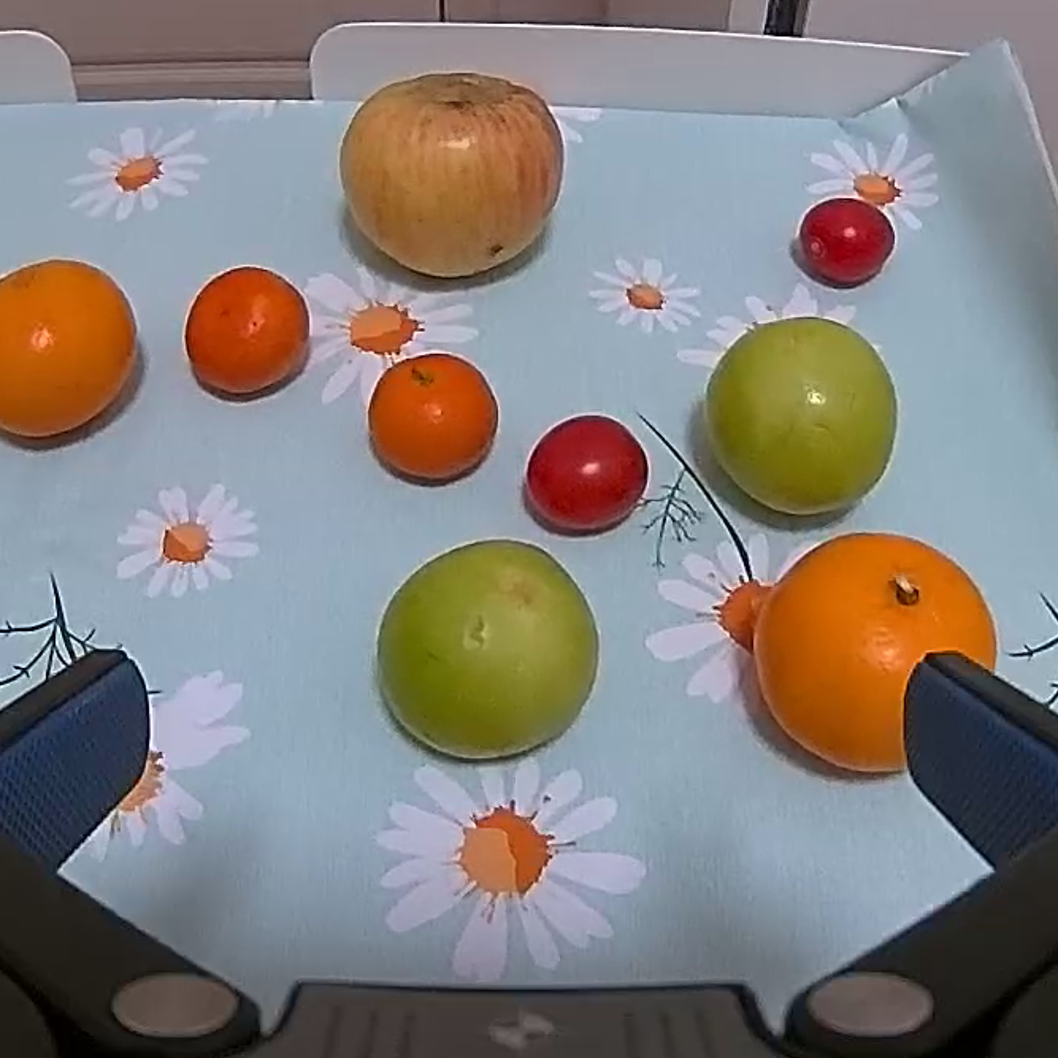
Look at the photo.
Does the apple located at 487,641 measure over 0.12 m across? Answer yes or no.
No.
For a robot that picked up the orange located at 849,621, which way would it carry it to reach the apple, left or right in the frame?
Left.
